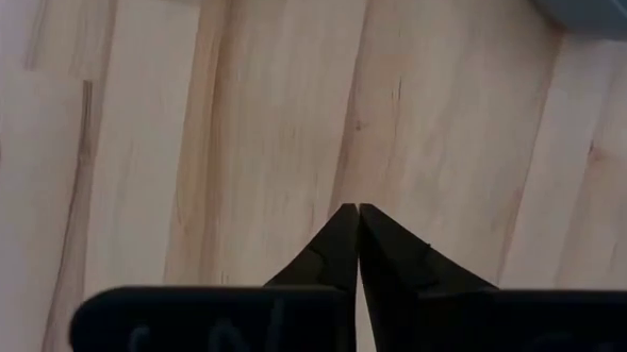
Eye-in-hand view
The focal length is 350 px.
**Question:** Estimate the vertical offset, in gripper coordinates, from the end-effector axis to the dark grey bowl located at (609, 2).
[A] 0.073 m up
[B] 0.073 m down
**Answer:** A

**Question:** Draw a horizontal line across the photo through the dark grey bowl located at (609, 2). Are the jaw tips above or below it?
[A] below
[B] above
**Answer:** A

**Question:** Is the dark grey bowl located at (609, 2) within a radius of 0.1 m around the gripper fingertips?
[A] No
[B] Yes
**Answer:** A

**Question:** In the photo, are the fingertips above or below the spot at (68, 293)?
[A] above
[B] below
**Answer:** A

